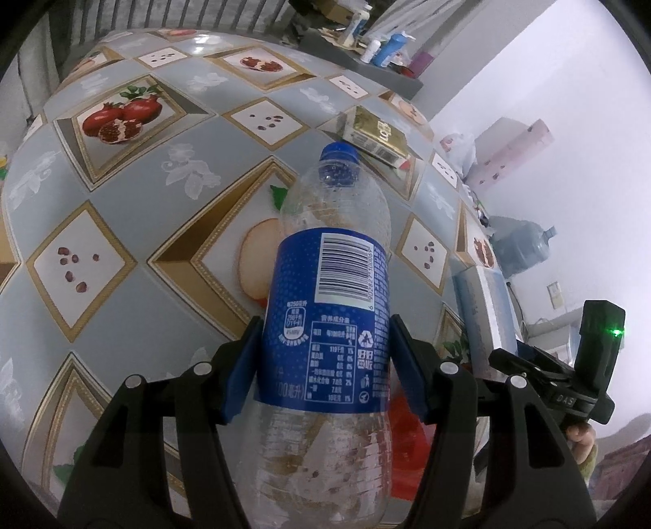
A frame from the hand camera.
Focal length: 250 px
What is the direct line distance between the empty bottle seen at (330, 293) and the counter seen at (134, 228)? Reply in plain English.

The direct distance between the empty bottle seen at (330, 293) and the counter seen at (134, 228) works out to 0.132 m.

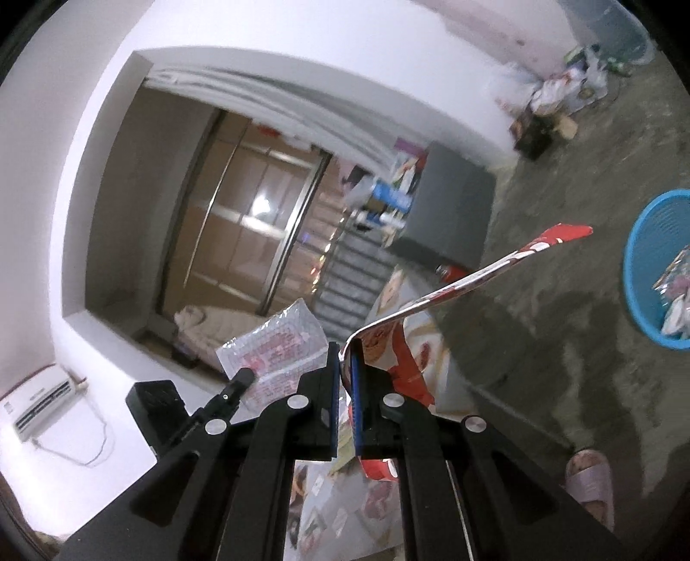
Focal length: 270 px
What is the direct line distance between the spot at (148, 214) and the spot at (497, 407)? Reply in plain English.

The direct distance between the spot at (148, 214) and the spot at (497, 407) works out to 3.315 m.

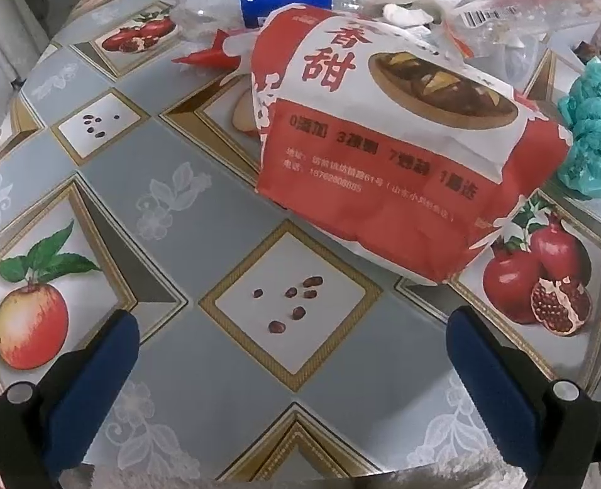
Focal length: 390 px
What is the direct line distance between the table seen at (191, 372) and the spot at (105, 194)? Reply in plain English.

The direct distance between the table seen at (191, 372) and the spot at (105, 194) works out to 0.135 m.

